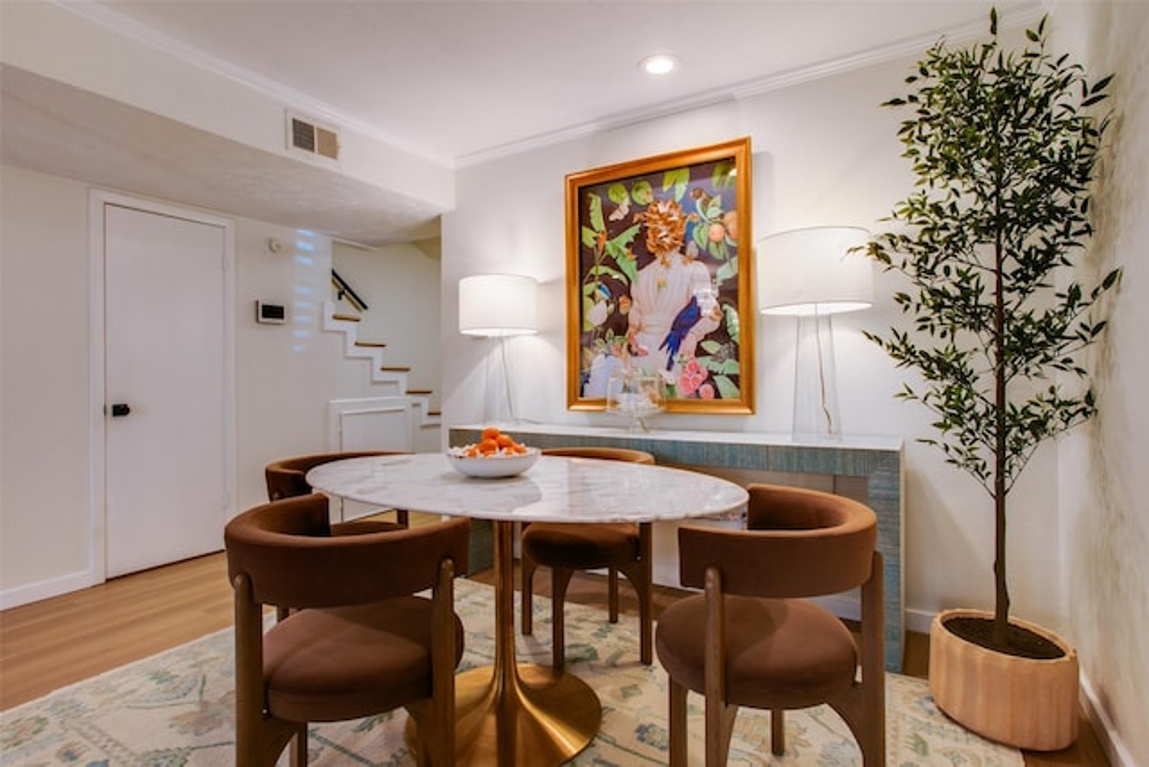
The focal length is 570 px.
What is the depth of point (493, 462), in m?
1.749
